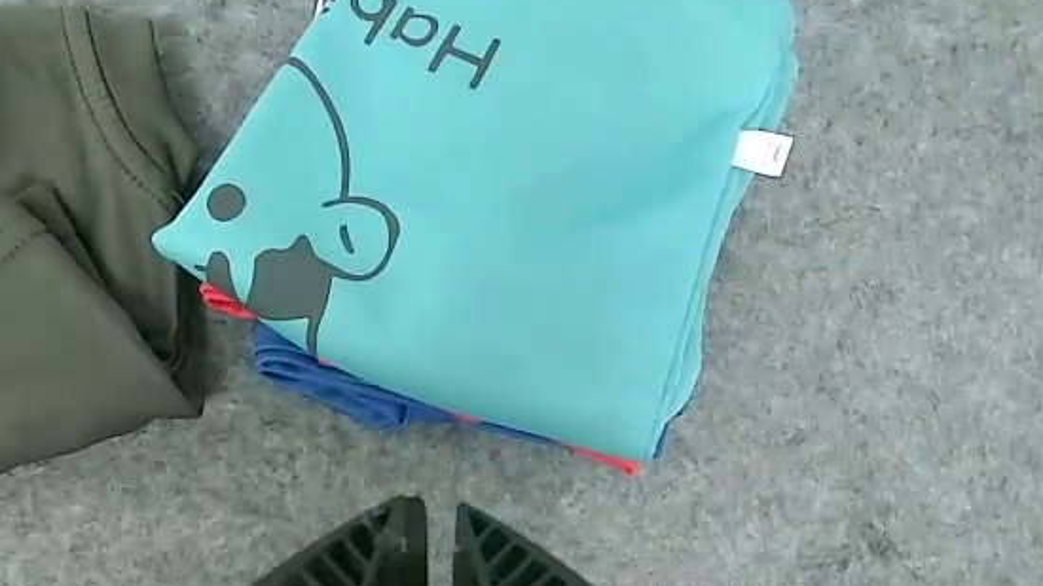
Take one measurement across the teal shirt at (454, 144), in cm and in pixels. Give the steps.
Actual span ≈ 13.4 cm
Endpoints: (276, 73), (720, 251)
Span in the image = √((720 - 276)² + (251 - 73)²) = 478 px
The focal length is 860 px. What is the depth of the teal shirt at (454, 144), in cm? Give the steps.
Distance = focal length · actual span / span in the image = 860 · 13.4 / 478 = 24.1 cm
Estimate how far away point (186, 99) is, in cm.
28.1
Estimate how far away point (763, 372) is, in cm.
32.4
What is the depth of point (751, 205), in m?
0.330
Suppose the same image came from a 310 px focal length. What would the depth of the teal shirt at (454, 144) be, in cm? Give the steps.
Distance = focal length · actual span / span in the image = 310 · 13.4 / 478 = 8.7 cm
